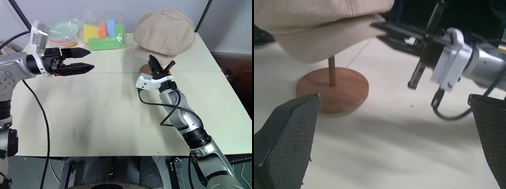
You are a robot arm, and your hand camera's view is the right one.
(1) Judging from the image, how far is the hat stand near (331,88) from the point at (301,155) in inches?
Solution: 13.5in
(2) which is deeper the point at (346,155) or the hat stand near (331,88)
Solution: the hat stand near (331,88)
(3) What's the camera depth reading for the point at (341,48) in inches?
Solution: 10.1in
